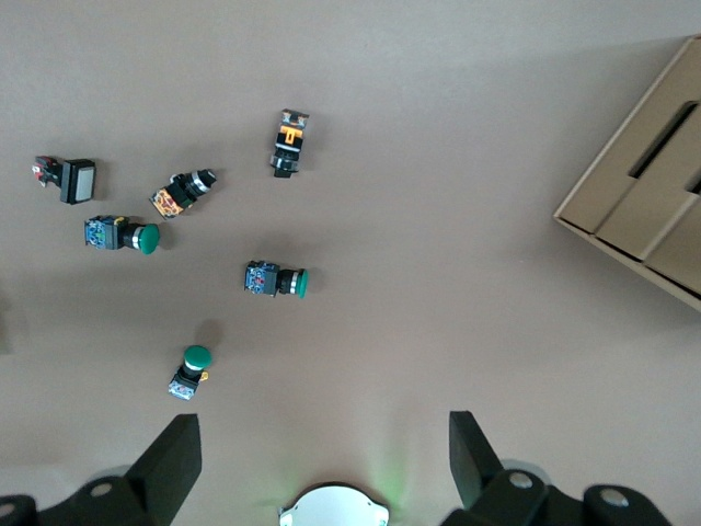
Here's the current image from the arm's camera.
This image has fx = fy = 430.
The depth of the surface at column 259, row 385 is 25.0 inches.
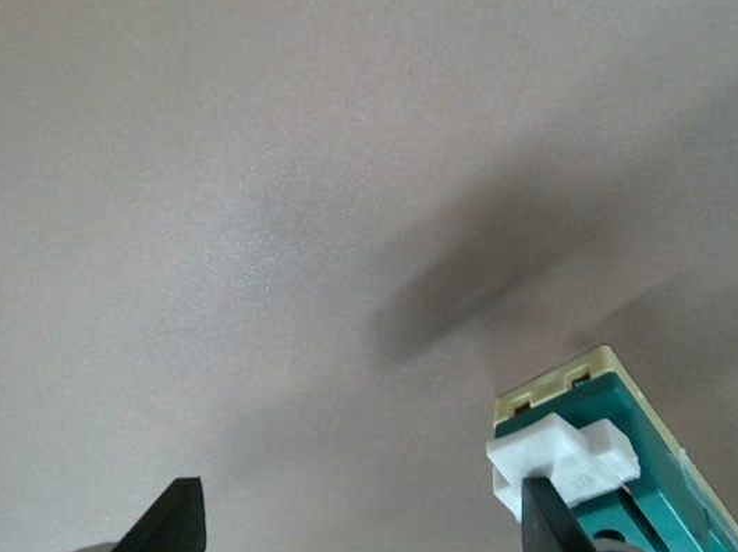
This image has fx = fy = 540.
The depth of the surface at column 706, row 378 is 6.5 inches.
